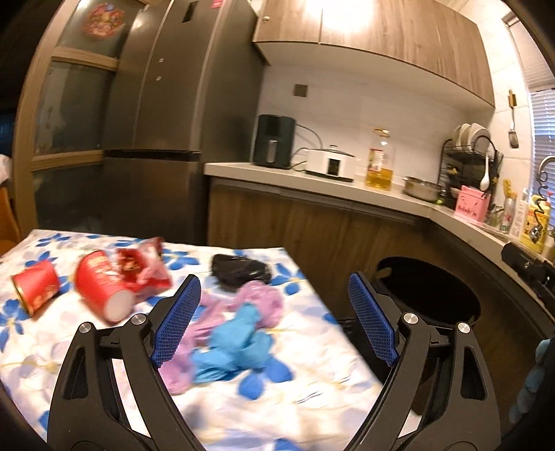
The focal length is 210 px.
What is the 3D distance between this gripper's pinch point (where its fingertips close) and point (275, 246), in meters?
0.777

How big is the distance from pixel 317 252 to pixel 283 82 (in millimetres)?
1122

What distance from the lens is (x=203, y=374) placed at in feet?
0.511

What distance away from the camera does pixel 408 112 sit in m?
1.065

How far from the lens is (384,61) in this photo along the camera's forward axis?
30.67 inches

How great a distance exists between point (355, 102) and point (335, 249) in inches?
38.33

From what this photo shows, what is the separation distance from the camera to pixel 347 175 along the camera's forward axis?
39.84 inches

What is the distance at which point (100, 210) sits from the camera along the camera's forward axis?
0.982 meters

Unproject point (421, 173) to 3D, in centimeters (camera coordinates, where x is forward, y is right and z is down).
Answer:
(114.9, 98.4, -31.7)

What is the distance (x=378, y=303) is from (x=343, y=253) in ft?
2.644

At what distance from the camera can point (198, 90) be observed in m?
0.671

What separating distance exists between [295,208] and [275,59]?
3.380ft

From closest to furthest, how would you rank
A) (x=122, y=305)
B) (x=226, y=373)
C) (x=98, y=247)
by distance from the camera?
(x=226, y=373), (x=122, y=305), (x=98, y=247)

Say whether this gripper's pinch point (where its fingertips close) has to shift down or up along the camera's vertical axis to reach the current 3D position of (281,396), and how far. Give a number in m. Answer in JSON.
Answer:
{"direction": "down", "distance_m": 0.141}

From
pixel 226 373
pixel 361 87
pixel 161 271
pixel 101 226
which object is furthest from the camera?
pixel 361 87

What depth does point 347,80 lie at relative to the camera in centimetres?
111.0

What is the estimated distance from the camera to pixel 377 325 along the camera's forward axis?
0.074 meters

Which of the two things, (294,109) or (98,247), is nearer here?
(98,247)

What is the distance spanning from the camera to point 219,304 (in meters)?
0.251

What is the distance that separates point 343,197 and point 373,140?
0.524m

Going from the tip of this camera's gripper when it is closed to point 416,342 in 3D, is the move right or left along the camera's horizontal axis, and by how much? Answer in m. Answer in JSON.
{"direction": "right", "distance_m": 0.051}

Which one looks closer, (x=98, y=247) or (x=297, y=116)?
(x=98, y=247)

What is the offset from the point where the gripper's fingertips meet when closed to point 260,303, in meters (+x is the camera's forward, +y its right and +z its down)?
(0.125, -0.019, 0.070)

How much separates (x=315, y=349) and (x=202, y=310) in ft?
0.527

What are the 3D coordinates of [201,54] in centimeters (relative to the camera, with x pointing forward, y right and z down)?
(62.2, -30.2, -68.0)

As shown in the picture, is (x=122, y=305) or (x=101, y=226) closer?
(x=122, y=305)

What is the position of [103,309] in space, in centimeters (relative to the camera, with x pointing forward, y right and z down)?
(16.8, -20.0, 10.3)
